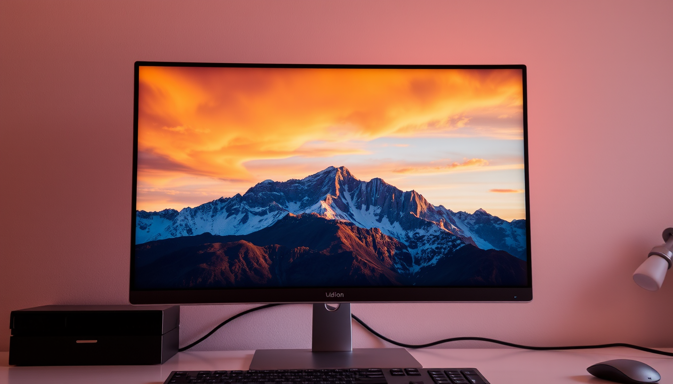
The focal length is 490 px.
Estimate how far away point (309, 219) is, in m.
0.755
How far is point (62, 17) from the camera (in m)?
0.968
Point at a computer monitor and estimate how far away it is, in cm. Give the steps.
Location: (329, 185)
Edges: (135, 183), (526, 185)
Size in the image = √((526 - 135)² + (185 - 183)²) = 391 px
Actual size ≈ 60.2 cm
Distance = focal length · actual size / size in the image = 490 · 60.2 / 391 = 75.4 cm
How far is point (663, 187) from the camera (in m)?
0.981
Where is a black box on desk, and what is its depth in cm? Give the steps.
Location: (93, 335)
Edges: (9, 337), (179, 333)
Size in the image = √((179 - 9)² + (337 - 333)²) = 170 px
Actual size ≈ 26.2 cm
Distance = focal length · actual size / size in the image = 490 · 26.2 / 170 = 75.5 cm
